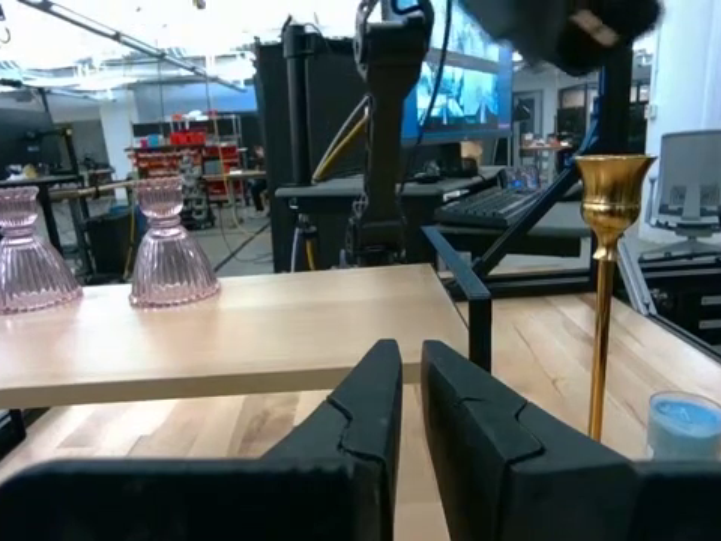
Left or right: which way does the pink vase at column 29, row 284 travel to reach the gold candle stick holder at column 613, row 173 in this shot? right
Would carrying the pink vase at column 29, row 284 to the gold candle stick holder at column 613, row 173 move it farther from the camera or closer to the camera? closer
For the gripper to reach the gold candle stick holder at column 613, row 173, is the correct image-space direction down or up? up
